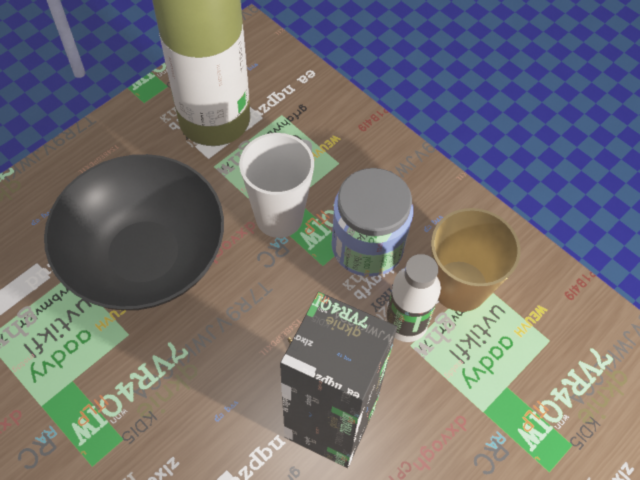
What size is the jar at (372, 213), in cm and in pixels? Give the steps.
Real size ≈ 12.0 cm
Opposite edges: (368, 276), (376, 168)
Size in the image = √((376 − 368)² + (276 − 168)²) = 108 px
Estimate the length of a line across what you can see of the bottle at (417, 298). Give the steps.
Real size ≈ 4.4 cm
Opposite edges: (391, 292), (435, 303)
Size in the image = √((435 − 391)² + (303 − 292)²) = 45 px
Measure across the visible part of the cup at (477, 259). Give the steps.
Real size ≈ 9.8 cm
Opposite edges: (470, 208), (483, 302)
Size in the image = √((483 − 470)² + (302 − 208)²) = 95 px
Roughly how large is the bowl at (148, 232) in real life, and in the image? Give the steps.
Real size ≈ 18.6 cm
Opposite edges: (44, 232), (223, 232)
Size in the image = 223 − 44 = 179 px
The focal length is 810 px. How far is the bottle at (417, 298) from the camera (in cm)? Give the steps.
Distance from the camera = focal length × real size / size in the image = 810 × 4.4 / 45 = 79.2 cm
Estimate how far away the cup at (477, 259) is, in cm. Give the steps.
Distance from the camera = focal length × real size / size in the image = 810 × 9.8 / 95 = 83.6 cm
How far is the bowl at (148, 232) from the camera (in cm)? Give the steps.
Distance from the camera = focal length × real size / size in the image = 810 × 18.6 / 179 = 84.2 cm
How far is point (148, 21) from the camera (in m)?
2.139
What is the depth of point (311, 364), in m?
0.610
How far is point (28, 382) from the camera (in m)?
0.818
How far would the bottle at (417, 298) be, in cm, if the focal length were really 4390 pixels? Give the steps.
Distance from the camera = focal length × real size / size in the image = 4390 × 4.4 / 45 = 429.2 cm
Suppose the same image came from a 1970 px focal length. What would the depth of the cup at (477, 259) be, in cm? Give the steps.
Distance from the camera = focal length × real size / size in the image = 1970 × 9.8 / 95 = 203.2 cm
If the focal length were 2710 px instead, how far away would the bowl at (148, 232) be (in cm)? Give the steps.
Distance from the camera = focal length × real size / size in the image = 2710 × 18.6 / 179 = 281.6 cm
